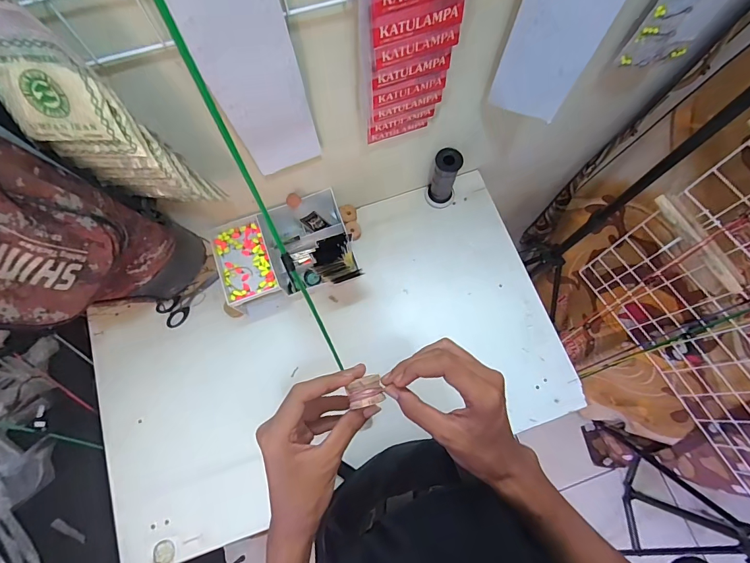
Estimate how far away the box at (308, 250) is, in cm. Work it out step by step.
Opposite edges: (221, 281), (349, 233)
Real size ≈ 25.5 cm
Apparent size = √((349 − 221)² + (281 − 233)²) = 137 px
Focal length ≈ 380 px
Distance = focal length × real size / apparent size = 380 × 25.5 / 137 = 70.7 cm
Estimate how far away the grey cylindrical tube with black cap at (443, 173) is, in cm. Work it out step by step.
Opposite edges: (453, 148), (434, 204)
Real size ≈ 11.7 cm
Apparent size = √((453 − 434)² + (204 − 148)²) = 59 px
Distance = focal length × real size / apparent size = 380 × 11.7 / 59 = 75.4 cm
